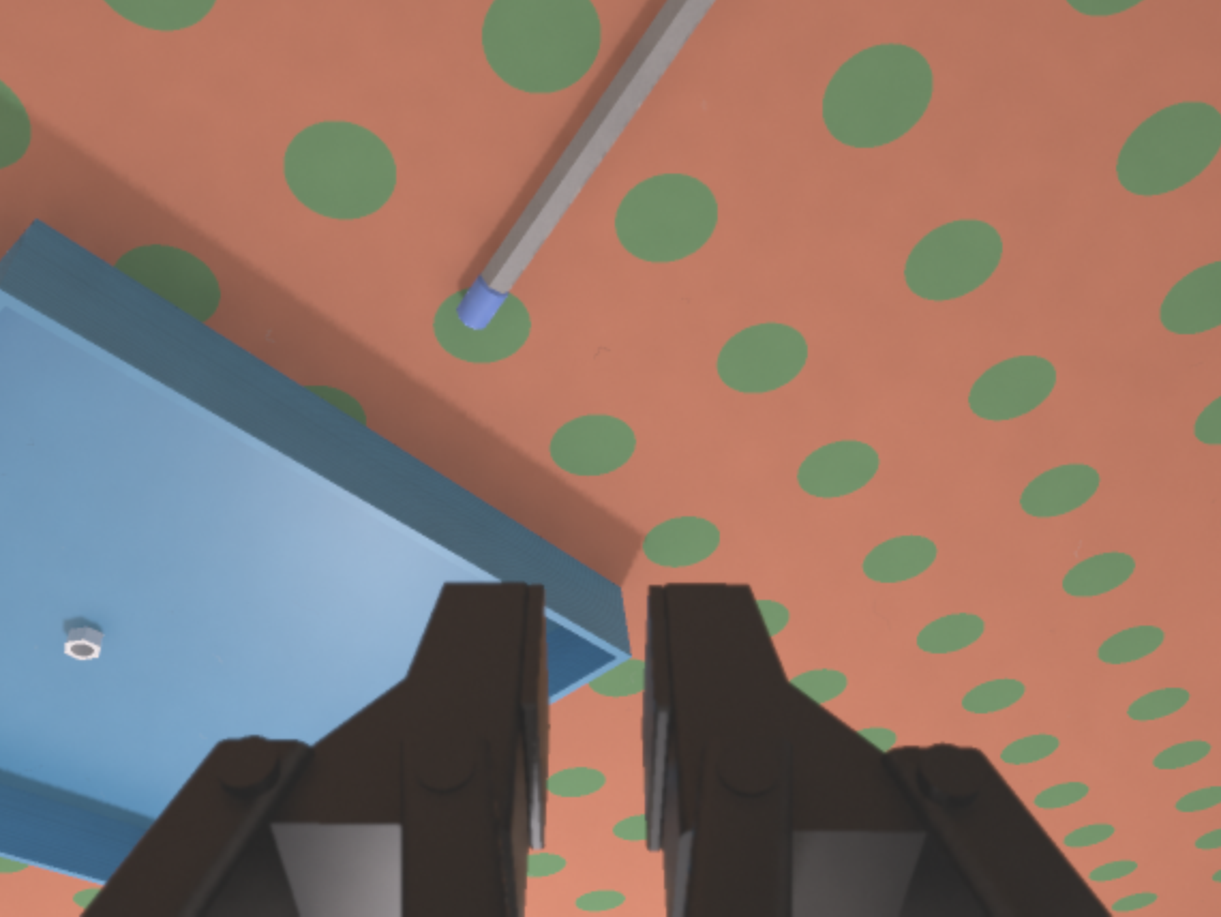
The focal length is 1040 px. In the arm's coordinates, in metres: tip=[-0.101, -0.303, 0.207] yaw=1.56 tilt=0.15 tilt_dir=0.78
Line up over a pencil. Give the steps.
Pencil: pixel (624, 97)
Where the gripper would land: (519, 49)
Error right in the image ≈ 0.020 m
Error up in the image ≈ -0.008 m
Image right, in the arm's axes = (cos(yaw), sin(yaw)) = (cos(1.56), sin(1.56)) = (0.011, 1.000)
Image up, in the arm's axes = (-sin(yaw), cos(yaw)) = (-1.000, 0.011)
Move = error right * image right + error up * image up = 0.020 * (0.011, 1.000) + (-0.008) * (-1.000, 0.011) = (0.008, 0.020) m
New position = tip + move = (-0.101, -0.303) + (0.008, 0.020) = (-0.093, -0.283) m
Length of the move = sqrt(0.008^2 + 0.020^2) = 0.022 m
Lined up to begin with (within 0.02 m)? 0.022 >= 0.02, so no
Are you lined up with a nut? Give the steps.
Nut: pixel (84, 643)
Where the gripper would land: (519, 49)
Error right in the image ≈ -0.142 m
Error up in the image ≈ -0.176 m
Image right, in the arm's axes = (cos(yaw), sin(yaw)) = (cos(1.56), sin(1.56)) = (0.011, 1.000)
Image up, in the arm's axes = (-sin(yaw), cos(yaw)) = (-1.000, 0.011)
Move = error right * image right + error up * image up = -0.142 * (0.011, 1.000) + (-0.176) * (-1.000, 0.011) = (0.174, -0.144) m
New position = tip + move = (-0.101, -0.303) + (0.174, -0.144) = (0.073, -0.447) m
Length of the move = sqrt(0.174^2 + (-0.144)^2) = 0.226 m
Lined up (within 0.02 m)? 0.226 >= 0.02, so no
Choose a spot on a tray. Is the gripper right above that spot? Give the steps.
Tray: pixel (148, 562)
Where the gripper would land: (519, 49)
Error right in the image ≈ -0.115 m
Error up in the image ≈ -0.146 m
Image right, in the arm's axes = (cos(yaw), sin(yaw)) = (cos(1.56), sin(1.56)) = (0.011, 1.000)
Image up, in the arm's axes = (-sin(yaw), cos(yaw)) = (-1.000, 0.011)
Move = error right * image right + error up * image up = -0.115 * (0.011, 1.000) + (-0.146) * (-1.000, 0.011) = (0.145, -0.117) m
New position = tip + move = (-0.101, -0.303) + (0.145, -0.117) = (0.044, -0.420) m
Length of the move = sqrt(0.145^2 + (-0.117)^2) = 0.186 m
Lined up (within 0.02 m)? 0.186 >= 0.02, so no
